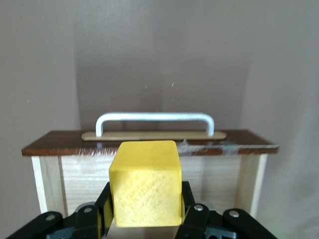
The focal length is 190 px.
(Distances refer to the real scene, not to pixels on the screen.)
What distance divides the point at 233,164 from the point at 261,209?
301mm

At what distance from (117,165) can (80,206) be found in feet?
0.108

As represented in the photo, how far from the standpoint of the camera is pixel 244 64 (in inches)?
15.65

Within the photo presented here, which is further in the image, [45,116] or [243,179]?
[45,116]

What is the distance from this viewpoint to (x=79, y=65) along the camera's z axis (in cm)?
36.8

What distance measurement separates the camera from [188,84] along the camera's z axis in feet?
1.312

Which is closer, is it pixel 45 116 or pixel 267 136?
pixel 45 116

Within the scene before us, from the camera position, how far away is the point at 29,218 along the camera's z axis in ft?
1.503

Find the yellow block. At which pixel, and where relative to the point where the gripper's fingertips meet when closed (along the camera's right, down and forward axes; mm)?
(145, 183), offset (0, -16, -30)

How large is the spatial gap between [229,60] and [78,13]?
0.984 ft

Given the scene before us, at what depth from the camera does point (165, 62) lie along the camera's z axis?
38.2cm

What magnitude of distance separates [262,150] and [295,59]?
0.279 m

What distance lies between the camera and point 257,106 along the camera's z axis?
0.430m

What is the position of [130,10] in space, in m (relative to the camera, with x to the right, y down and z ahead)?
(-0.056, -0.199, 0.347)

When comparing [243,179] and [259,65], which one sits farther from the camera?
[259,65]

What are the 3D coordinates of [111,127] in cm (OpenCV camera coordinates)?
(-10.6, 1.6, 41.3)

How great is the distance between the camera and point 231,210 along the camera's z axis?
0.354ft

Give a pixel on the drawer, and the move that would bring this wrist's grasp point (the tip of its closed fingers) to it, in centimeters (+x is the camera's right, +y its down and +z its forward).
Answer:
(149, 135), offset (-0.5, -3.8, 10.9)

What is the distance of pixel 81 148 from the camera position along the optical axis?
0.230 metres
